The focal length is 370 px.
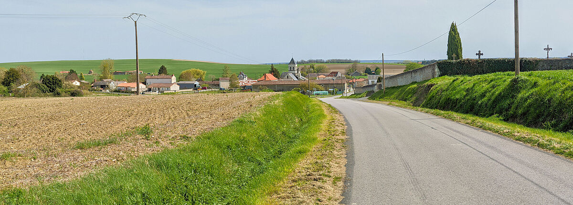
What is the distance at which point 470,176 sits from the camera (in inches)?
292

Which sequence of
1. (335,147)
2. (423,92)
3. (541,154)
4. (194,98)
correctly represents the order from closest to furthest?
(541,154) < (335,147) < (423,92) < (194,98)

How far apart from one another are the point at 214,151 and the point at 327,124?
10.3 metres

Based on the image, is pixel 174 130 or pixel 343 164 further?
pixel 174 130

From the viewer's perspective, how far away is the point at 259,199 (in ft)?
21.9

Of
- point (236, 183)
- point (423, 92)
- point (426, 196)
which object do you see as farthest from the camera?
point (423, 92)

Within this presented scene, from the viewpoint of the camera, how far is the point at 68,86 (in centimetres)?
7825

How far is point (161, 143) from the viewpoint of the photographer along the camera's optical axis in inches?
423

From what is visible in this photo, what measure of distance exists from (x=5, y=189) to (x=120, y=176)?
170cm

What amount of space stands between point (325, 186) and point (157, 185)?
10.3 ft

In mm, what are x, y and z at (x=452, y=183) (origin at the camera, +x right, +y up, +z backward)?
(3127, -1517, -7012)

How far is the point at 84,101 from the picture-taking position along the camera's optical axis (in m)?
38.3

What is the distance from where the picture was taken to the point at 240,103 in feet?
90.5

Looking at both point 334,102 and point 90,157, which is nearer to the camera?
point 90,157

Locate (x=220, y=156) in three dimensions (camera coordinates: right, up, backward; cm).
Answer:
(-157, -129, -891)

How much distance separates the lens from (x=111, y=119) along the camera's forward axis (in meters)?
18.7

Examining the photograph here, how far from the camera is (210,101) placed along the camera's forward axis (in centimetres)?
3441

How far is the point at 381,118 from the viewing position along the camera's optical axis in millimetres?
20062

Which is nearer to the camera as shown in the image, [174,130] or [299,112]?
[174,130]

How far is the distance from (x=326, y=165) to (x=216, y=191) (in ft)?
10.6

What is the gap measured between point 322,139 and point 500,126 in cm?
672

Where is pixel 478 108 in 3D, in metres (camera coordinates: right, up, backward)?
(10.05, -0.30, -19.56)

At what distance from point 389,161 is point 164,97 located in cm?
3931
